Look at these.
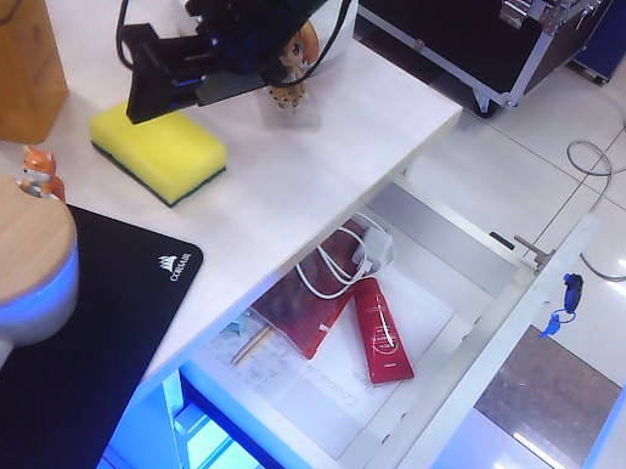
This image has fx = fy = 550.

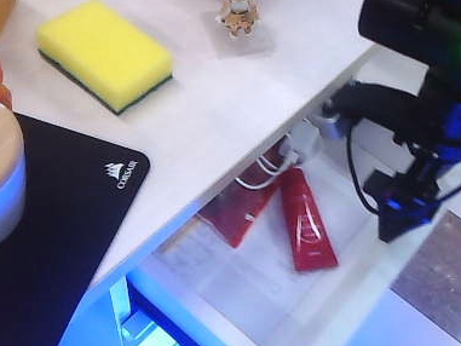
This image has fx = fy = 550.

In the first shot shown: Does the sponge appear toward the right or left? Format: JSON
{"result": "left"}
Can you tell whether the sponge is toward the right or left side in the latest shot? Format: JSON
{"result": "left"}
